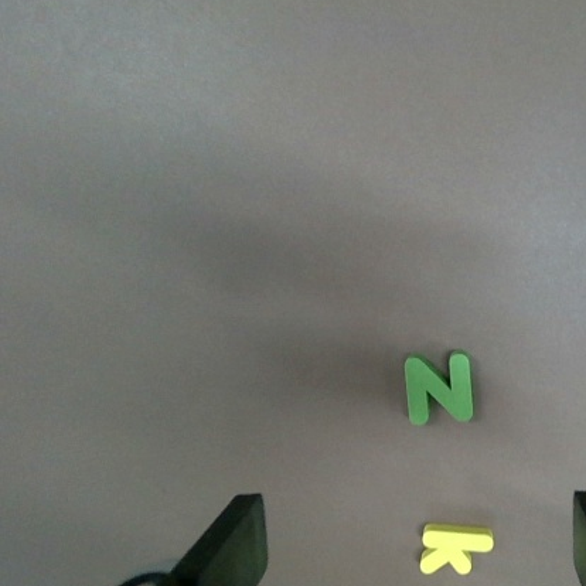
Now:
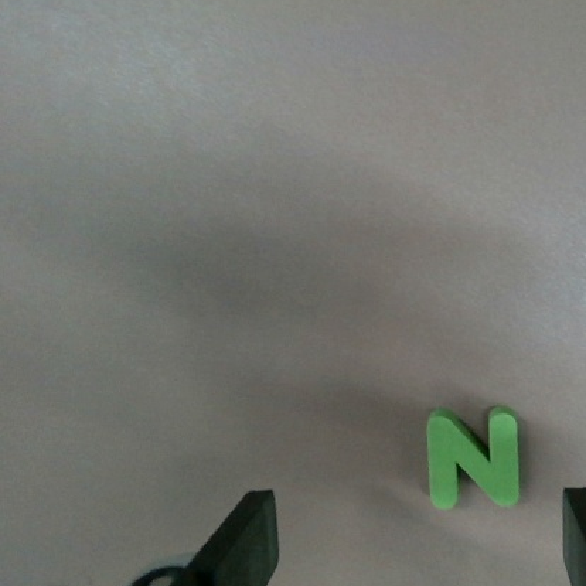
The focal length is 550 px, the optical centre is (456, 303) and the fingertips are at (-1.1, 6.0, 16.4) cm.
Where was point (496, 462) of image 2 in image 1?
[455, 389]
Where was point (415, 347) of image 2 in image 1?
[393, 309]
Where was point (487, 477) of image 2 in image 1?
[449, 401]
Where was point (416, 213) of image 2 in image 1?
[391, 211]
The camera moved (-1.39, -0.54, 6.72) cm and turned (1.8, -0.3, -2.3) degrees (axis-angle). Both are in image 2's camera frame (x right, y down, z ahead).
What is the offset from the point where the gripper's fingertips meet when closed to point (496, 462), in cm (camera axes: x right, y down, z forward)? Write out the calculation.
Match in image 1: (455, 389)
Lens distortion: small
Without the rotation = (455, 389) rotated by (-1.8, 0.3, 2.3) degrees = (454, 407)
Disparity in y = 407 - 462 = -55 px
Pixels from centre = 407 - 303 = 104 px
Depth = (focal length * move down - pixels from centre * move ahead) / disparity = (550 * (-0.54) - 104 * 6.72) / (-55) = (-297 - 698.88) / (-55) = -995.88 / (-55) = 18.1 cm
Right of the camera = (x - centre x) * depth / focal length = (496 - 456) * 18.1 / 550 = 1.3 cm
Down from the camera = (y - centre y) * depth / focal length = (462 - 303) * 18.1 / 550 = 5.2 cm
Offset = (right, down, depth) - fingertips = (1.3, 5.2, 18.1) - (-1.1, 6.0, 16.4) = (2.4, -0.8, 1.7) cm
Would the fingertips close on that exact spot? no
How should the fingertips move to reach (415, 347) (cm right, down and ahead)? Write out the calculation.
Match in image 1: (393, 309)
Lens distortion: small
Without the rotation = (393, 309) rotated by (-1.8, 0.3, 2.3) degrees = (395, 324)
Disparity in y = 324 - 347 = -23 px
Pixels from centre = 324 - 303 = 21 px
Depth = (focal length * move down - pixels from centre * move ahead) / disparity = (550 * (-0.54) - 21 * 6.72) / (-23) = (-297 - 141.12) / (-23) = -438.12 / (-23) = 19.0 cm
Right of the camera = (x - centre x) * depth / focal length = (415 - 456) * 19.0 / 550 = -1.4 cm
Down from the camera = (y - centre y) * depth / focal length = (347 - 303) * 19.0 / 550 = 1.5 cm
Offset = (right, down, depth) - fingertips = (-1.4, 1.5, 19.0) - (-1.1, 6.0, 16.4) = (-0.3, -4.5, 2.6) cm
Would the fingertips close on that exact spot? no
